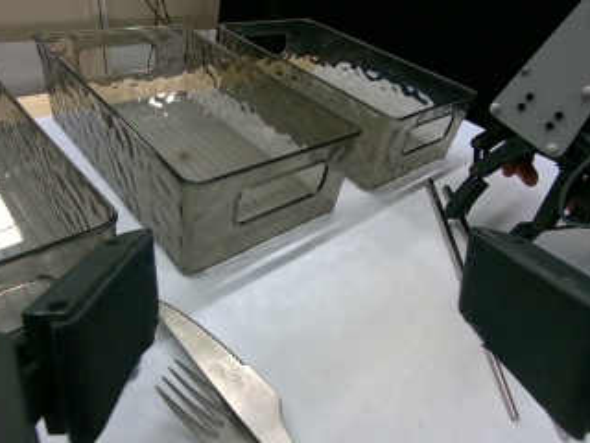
[request] What's the depth to the spot at pixel (585,414)?
a: 2.7in
b: 26.3in
c: 5.8in
d: 12.3in
[reply] a
[request] The spot at pixel (109,170) or the spot at pixel (155,181), which one's closer?
a: the spot at pixel (109,170)
b: the spot at pixel (155,181)
[reply] b
[request] If you stretched a string from the spot at pixel (155,181) straight to the spot at pixel (183,371), how long would it be?
a: 9.7in
b: 4.4in
[reply] b
[request] Quick one: depth of the spot at pixel (194,325)?
a: 12.8in
b: 8.7in
[reply] b
[request] Can you estimate how far the spot at pixel (557,34) is from the spot at pixel (194,325)?
a: 20.8in
b: 10.4in
[reply] b
[request] Range to the spot at pixel (183,371)?
a: 12.4in
b: 8.4in
[reply] b
[request] distance camera the spot at pixel (557,34)
a: 72.4in
b: 9.2in
c: 36.4in
d: 18.3in
[reply] b
[request] what depth is the spot at pixel (356,405) at
a: 8.6in
b: 4.6in
[reply] a
